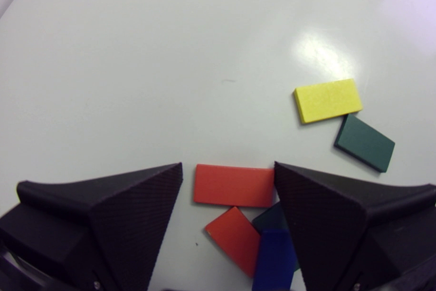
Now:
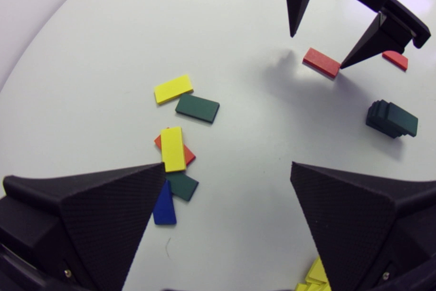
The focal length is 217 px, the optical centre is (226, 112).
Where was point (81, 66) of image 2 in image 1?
[115, 4]
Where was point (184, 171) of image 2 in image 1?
hidden
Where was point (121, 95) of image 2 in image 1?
[215, 81]
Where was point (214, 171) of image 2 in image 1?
hidden
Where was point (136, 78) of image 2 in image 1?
[248, 51]
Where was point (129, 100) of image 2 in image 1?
[235, 95]
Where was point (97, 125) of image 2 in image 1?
[152, 136]
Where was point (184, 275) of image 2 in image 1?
out of view
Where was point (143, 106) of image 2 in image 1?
[269, 117]
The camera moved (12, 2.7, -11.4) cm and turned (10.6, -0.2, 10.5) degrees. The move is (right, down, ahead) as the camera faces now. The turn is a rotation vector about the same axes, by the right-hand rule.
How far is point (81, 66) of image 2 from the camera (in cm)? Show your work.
Same point in image 1: (115, 4)
Lens distortion: too large to triangulate
Depth ≈ 27.2 cm
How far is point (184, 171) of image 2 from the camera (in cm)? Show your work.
Same point in image 1: hidden, so can't triangulate
Depth ≈ 19.6 cm
